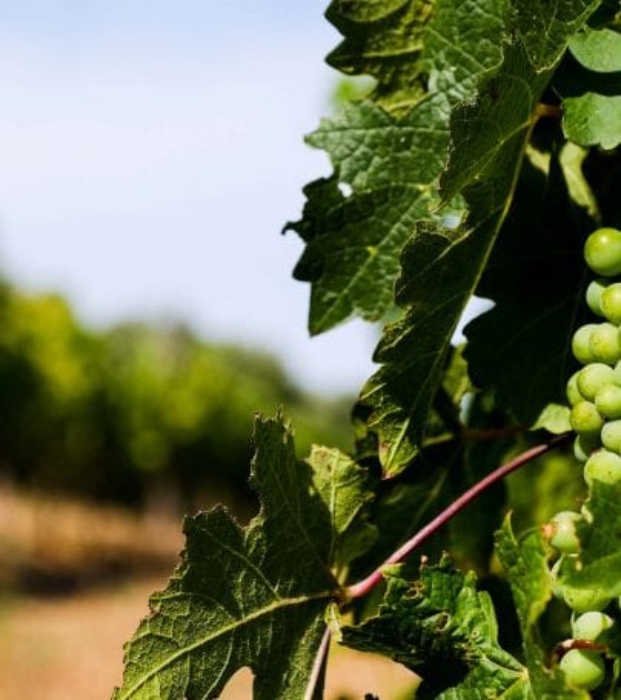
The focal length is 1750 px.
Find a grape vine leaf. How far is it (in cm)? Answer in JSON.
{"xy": [520, 311], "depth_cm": 61.9}
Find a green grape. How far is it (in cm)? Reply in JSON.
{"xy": [584, 599], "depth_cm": 49.0}
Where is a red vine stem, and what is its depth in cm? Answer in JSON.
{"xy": [449, 514], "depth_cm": 58.9}
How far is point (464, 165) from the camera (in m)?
0.53
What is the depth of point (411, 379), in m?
0.57
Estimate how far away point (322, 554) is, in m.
0.60
